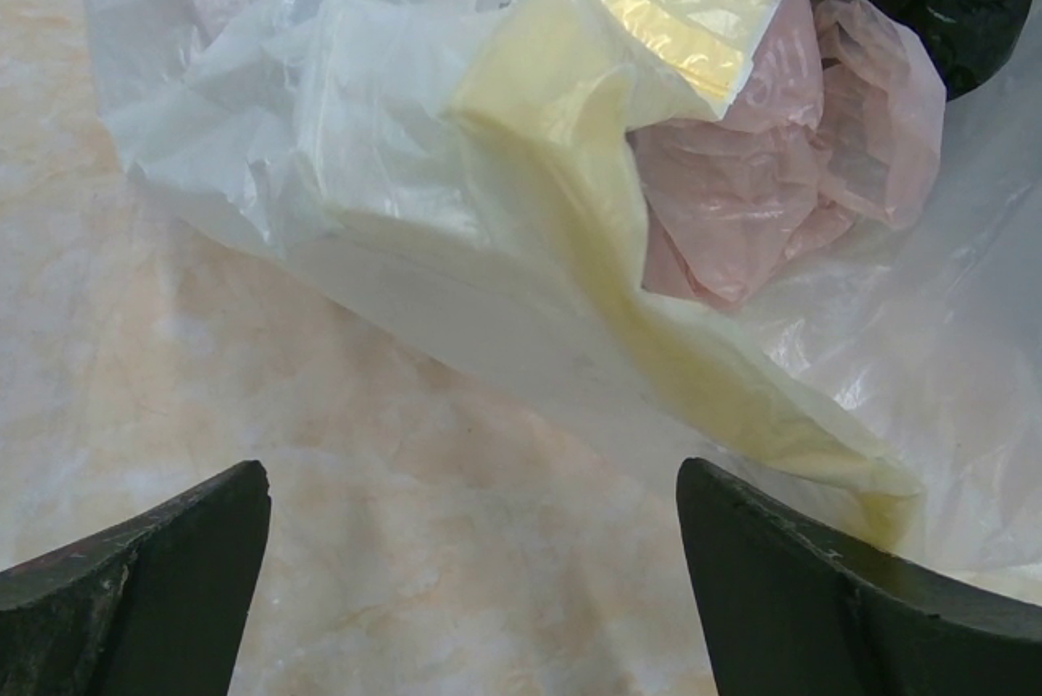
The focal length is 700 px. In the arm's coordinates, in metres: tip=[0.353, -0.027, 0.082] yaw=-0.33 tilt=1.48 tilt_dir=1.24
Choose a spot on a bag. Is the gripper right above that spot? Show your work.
Bag: at (960, 415)
Spot straight below the gripper: (475, 583)
Error right in the picture ≈ 0.146 m
Error up in the picture ≈ 0.043 m
Picture right, in the arm's axes = (cos(yaw), sin(yaw)) = (cos(-0.33), sin(-0.33)) = (0.946, -0.324)
Picture up, in the arm's axes = (-sin(yaw), cos(yaw)) = (0.324, 0.946)
Move = error right × picture right + error up × picture up = 0.146 × (0.946, -0.324) + 0.043 × (0.324, 0.946) = (0.152, -0.007) m
Goal = tip + move = (0.353, -0.027) + (0.152, -0.007) = (0.505, -0.034) m
Length of the move = √(0.152² + (-0.007)²) = 0.152 m
Lined up (within 0.02 m)? 0.152 ≥ 0.02, so no
